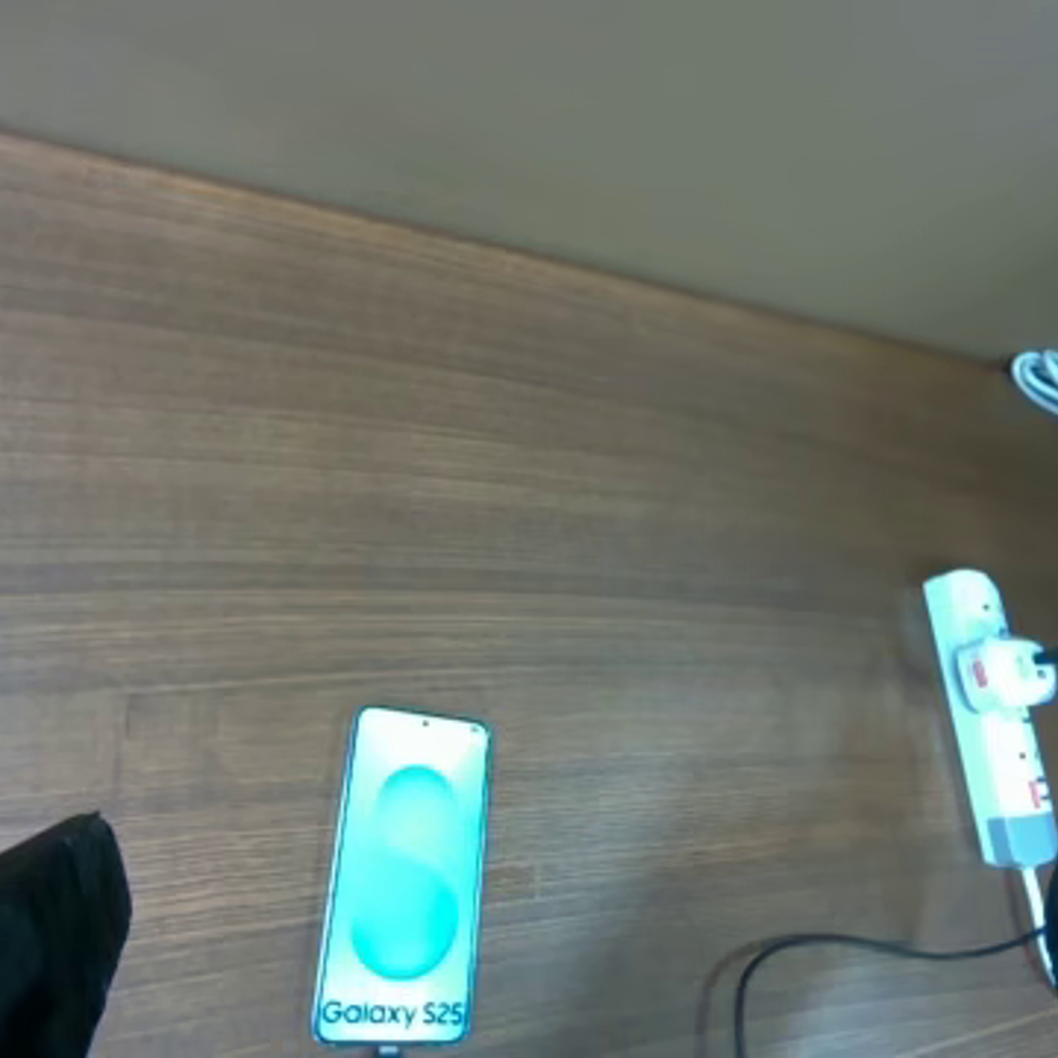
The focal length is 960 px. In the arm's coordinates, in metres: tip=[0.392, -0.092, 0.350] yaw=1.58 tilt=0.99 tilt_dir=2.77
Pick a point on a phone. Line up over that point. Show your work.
Phone: pixel (395, 994)
Where the gripper would land: (156, 942)
Offset right in the image ~ 0.101 m
Offset up in the image ~ -0.019 m
Image right, in the arm's axes = (cos(yaw), sin(yaw)) = (cos(1.58), sin(1.58)) = (-0.009, 1.000)
Image up, in the arm's axes = (-sin(yaw), cos(yaw)) = (-1.000, -0.009)
Move = offset right * image right + offset up * image up = 0.101 * (-0.009, 1.000) + (-0.019) * (-1.000, -0.009) = (0.018, 0.101) m
Target = tip + move = (0.392, -0.092) + (0.018, 0.101) = (0.410, 0.009) m
Distance to move = sqrt(0.018**2 + 0.101**2) = 0.103 m
Lined up already (within 0.02 m)? 0.103 >= 0.02, so no
